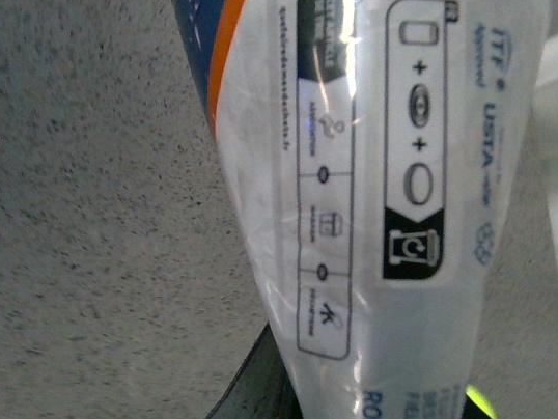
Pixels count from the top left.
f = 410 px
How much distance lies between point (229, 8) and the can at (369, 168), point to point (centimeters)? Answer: 3.2cm
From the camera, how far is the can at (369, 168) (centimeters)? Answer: 5.2cm
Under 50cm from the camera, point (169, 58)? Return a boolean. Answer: True
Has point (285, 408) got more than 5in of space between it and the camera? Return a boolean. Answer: False
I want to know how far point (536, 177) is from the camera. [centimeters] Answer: 40.5cm
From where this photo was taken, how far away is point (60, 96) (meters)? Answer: 0.237m
